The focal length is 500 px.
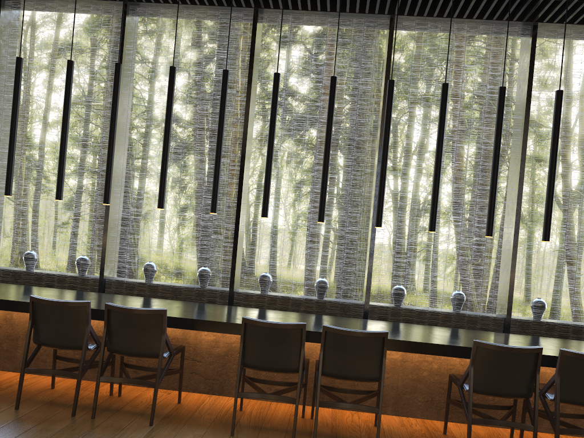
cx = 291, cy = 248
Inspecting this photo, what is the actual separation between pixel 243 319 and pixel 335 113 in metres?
16.0

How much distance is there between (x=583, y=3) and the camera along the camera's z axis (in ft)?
16.0

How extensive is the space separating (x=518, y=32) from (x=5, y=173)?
6.13 metres

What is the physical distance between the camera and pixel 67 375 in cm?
369

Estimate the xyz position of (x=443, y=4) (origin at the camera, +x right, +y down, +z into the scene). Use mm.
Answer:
(1624, -2607, 5394)

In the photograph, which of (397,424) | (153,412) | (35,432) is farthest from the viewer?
(397,424)

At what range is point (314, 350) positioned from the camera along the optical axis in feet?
14.2

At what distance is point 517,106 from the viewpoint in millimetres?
5415

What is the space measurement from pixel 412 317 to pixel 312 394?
171cm

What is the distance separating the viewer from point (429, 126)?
5.49 meters

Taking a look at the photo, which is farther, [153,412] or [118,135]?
[118,135]

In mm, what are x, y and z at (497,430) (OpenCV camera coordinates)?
(1680, 1487, 4125)

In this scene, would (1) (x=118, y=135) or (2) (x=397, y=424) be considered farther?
(1) (x=118, y=135)

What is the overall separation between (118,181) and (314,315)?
9.25ft

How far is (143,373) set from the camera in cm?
445

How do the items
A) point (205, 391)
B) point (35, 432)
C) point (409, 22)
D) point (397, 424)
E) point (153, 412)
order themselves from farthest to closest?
point (409, 22) > point (205, 391) > point (397, 424) > point (153, 412) > point (35, 432)

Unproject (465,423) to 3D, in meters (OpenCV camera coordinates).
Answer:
(1.45, 1.46, 4.22)

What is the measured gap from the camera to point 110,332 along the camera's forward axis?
3713 mm

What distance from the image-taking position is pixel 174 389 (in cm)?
442

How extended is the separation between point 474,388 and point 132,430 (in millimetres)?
2380

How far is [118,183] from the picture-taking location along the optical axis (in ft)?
18.9

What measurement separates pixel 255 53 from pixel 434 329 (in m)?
3.52

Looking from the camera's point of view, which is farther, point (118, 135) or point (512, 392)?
point (118, 135)
